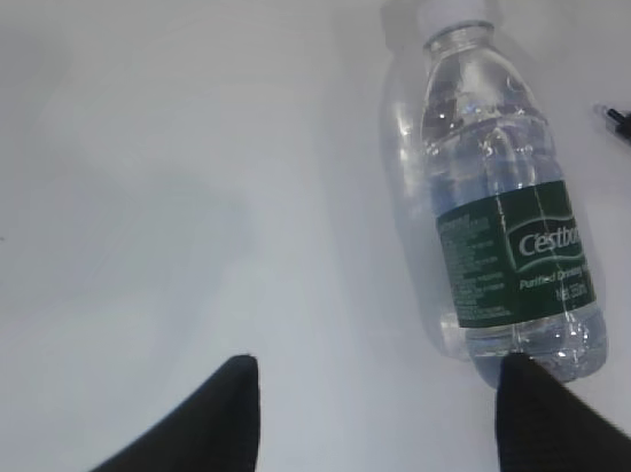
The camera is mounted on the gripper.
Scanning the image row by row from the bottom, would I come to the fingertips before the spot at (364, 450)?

No

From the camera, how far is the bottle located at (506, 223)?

About 23.1 cm

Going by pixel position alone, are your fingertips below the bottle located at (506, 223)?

Yes

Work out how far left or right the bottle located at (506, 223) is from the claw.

Right 5.4 cm

